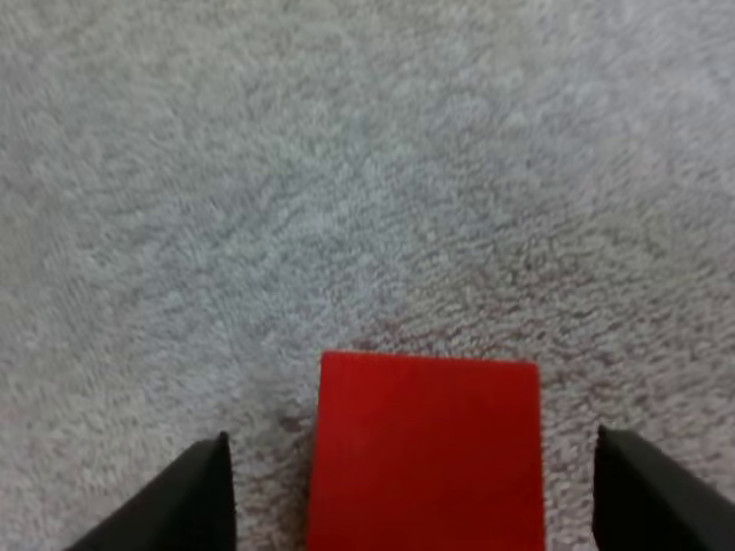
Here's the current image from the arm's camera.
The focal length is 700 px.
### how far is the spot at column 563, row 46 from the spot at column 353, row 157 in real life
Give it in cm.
6.5

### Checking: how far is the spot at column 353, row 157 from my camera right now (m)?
0.175

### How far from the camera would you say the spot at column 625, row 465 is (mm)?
98

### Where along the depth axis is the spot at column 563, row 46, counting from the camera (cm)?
18.7

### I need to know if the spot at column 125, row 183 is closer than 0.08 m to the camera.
No.

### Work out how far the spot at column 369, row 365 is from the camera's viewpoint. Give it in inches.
4.8

